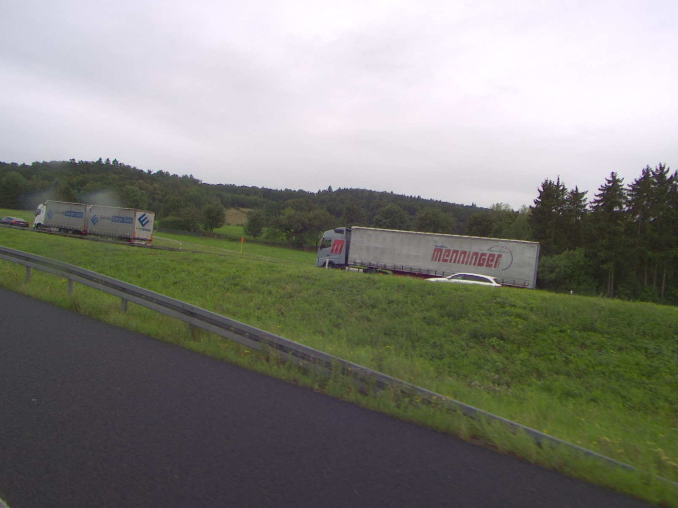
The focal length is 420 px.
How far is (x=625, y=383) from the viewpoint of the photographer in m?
6.67

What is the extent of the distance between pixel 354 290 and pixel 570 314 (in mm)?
5359

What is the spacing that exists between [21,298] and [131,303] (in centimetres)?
200

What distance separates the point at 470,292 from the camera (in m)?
11.2

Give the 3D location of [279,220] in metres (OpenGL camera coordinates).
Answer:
(-11.29, 6.02, -79.93)

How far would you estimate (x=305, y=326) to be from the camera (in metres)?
9.33

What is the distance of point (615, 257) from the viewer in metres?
47.5

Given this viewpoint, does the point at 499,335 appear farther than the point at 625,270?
No

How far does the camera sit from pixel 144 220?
47.7m

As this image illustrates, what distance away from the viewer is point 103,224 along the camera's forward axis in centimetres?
4994

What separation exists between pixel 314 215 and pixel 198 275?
67.1 meters

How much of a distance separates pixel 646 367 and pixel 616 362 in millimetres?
462

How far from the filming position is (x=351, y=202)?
261ft

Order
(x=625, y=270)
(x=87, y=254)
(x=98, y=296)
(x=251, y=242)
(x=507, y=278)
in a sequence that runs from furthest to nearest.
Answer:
(x=251, y=242)
(x=625, y=270)
(x=507, y=278)
(x=87, y=254)
(x=98, y=296)

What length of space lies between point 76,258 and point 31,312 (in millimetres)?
10339

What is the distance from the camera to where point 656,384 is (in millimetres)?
6624

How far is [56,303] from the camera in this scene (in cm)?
846

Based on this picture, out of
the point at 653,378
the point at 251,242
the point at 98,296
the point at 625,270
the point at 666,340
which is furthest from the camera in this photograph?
the point at 251,242

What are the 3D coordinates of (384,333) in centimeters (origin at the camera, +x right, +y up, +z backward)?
(97, -161, -872)

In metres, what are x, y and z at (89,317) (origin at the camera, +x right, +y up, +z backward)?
(-4.40, -1.08, -7.50)

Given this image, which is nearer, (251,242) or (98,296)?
(98,296)

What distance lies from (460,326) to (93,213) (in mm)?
53479

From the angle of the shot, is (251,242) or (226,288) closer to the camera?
(226,288)
